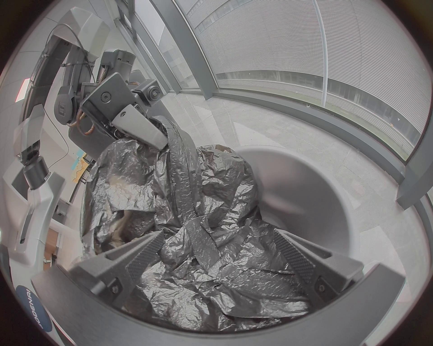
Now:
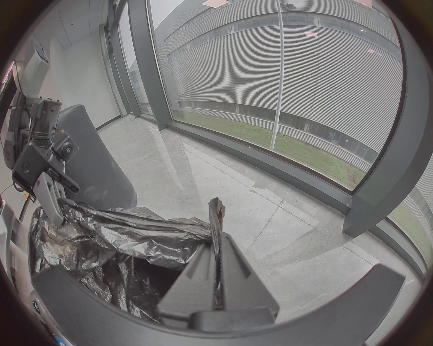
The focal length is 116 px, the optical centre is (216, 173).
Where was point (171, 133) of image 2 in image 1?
[219, 100]
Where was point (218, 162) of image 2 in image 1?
[276, 122]
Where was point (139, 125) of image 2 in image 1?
[181, 100]
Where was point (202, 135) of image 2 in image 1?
[254, 97]
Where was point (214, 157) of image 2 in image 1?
[271, 117]
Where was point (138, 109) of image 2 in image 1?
[178, 86]
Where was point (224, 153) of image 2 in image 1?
[280, 113]
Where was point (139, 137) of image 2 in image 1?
[186, 109]
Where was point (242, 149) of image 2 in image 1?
[300, 108]
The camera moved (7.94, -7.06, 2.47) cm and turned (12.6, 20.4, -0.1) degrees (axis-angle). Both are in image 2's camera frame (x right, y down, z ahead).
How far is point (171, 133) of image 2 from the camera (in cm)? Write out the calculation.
In image 1: (219, 100)
Lens distortion: too large to triangulate
Depth ≈ 93.8 cm
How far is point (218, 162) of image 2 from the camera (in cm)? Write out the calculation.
In image 1: (276, 122)
Lens distortion: too large to triangulate
Depth ≈ 58.5 cm
